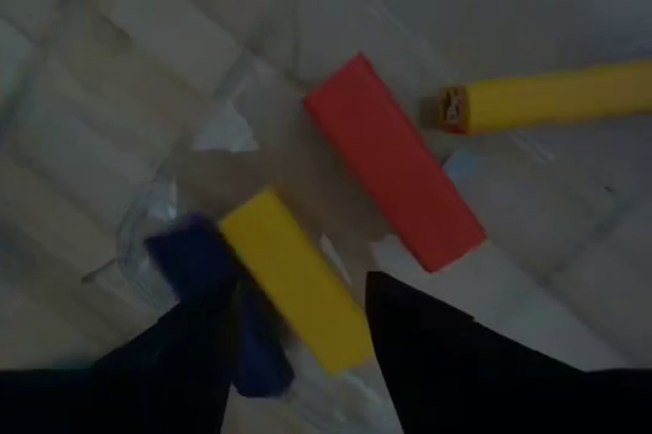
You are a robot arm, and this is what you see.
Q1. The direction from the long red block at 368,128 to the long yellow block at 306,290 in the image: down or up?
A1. down

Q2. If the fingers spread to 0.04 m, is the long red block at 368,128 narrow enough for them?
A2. Yes.

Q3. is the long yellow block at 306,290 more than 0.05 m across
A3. No.

